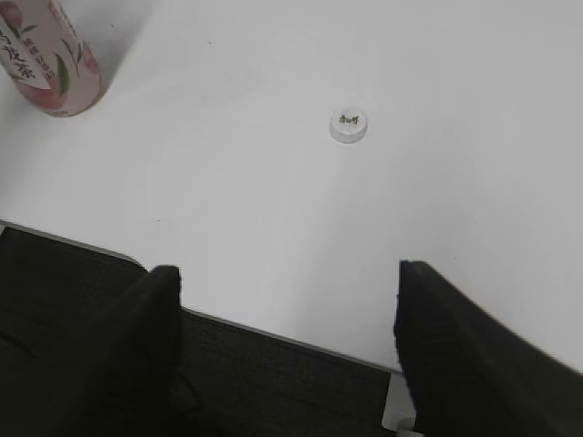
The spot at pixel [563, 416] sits 0.062m from the camera.
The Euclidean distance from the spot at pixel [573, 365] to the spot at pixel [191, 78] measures 0.362m.
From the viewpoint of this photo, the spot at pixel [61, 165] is 0.385m away.
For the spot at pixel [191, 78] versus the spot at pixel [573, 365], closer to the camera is the spot at pixel [573, 365].
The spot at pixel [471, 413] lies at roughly 0.079m from the camera.
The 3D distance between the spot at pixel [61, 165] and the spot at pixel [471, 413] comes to 0.379m.
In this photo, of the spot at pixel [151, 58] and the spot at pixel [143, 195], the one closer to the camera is the spot at pixel [143, 195].
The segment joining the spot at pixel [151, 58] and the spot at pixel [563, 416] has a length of 0.434m.
